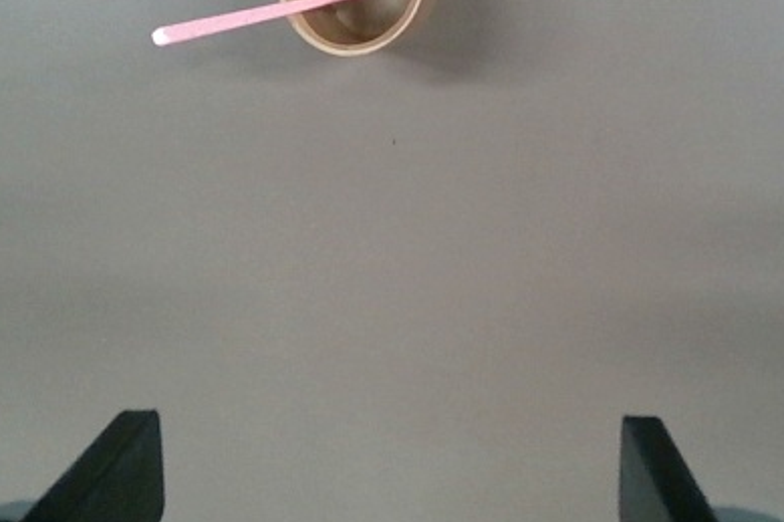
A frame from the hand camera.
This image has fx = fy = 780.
Which direction, left or right, do you sweep the pale pink chopstick near [214, 25] to get it closer to the gripper, as the camera sees it? Answer: Right
Say someone nudges the pale pink chopstick near [214, 25] straight away from the middle of the picture. Would it slide left or right? Answer: Left
